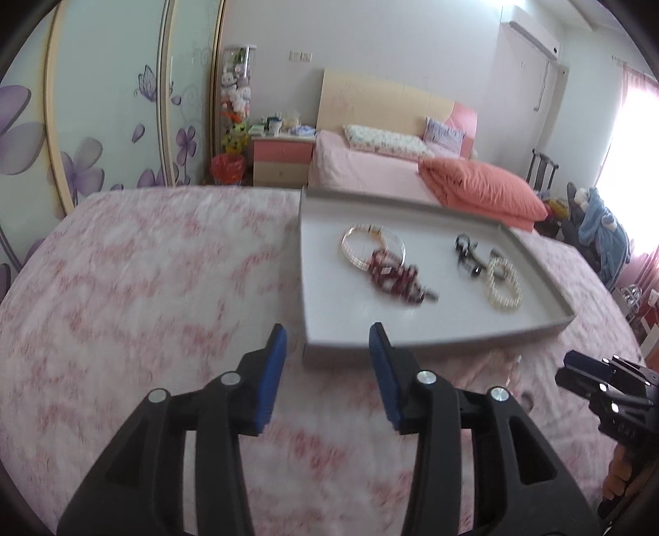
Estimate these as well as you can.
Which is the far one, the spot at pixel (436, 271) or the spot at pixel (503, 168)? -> The spot at pixel (503, 168).
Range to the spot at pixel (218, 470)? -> 41 mm.
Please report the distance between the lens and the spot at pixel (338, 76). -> 1569 mm.
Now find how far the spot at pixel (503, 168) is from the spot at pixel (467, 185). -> 1946 mm.
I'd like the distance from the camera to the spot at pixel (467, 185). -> 1015 mm.
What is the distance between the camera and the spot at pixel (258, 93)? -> 1636 mm.
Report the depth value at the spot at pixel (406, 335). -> 195 mm.
